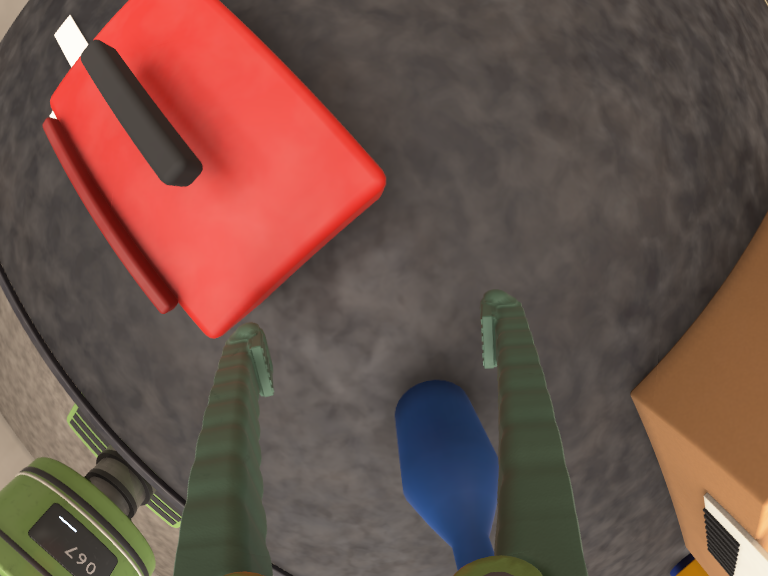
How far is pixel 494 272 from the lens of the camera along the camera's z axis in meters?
0.360

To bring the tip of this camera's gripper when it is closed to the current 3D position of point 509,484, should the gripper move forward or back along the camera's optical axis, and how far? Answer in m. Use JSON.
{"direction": "back", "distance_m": 0.159}

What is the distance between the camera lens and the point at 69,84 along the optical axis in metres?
0.190

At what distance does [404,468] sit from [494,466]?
0.254 ft

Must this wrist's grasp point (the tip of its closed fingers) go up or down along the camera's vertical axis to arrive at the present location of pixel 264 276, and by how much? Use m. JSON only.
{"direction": "up", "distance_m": 0.039}

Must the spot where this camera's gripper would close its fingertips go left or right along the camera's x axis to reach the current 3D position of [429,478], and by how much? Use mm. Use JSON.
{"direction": "right", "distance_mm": 43}

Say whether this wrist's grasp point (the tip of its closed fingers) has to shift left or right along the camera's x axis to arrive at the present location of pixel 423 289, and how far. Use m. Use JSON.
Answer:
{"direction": "right", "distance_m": 0.047}

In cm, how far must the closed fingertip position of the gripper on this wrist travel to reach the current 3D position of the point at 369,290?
13.2

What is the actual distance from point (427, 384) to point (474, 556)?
0.207 m

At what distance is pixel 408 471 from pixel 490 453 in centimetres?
7.1

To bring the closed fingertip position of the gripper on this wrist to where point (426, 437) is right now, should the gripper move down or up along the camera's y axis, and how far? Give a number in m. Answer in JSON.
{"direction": "down", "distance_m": 0.098}

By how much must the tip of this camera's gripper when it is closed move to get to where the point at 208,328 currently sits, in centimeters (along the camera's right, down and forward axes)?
(-12.3, -0.1, 0.8)

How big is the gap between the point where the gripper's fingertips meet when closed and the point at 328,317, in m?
0.142

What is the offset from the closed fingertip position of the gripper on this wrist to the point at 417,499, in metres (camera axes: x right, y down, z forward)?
(0.034, 0.139, 0.018)

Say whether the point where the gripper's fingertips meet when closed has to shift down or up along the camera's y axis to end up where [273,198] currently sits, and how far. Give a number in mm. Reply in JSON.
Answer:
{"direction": "up", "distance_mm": 91}

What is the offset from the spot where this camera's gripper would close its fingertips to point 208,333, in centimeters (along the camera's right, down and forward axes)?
(-12.5, 0.3, 1.0)

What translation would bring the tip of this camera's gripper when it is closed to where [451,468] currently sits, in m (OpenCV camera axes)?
(0.059, 0.109, 0.016)

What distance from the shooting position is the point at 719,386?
0.915 feet

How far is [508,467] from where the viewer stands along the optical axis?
80mm

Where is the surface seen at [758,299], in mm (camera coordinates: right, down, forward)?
(523, 16, 293)
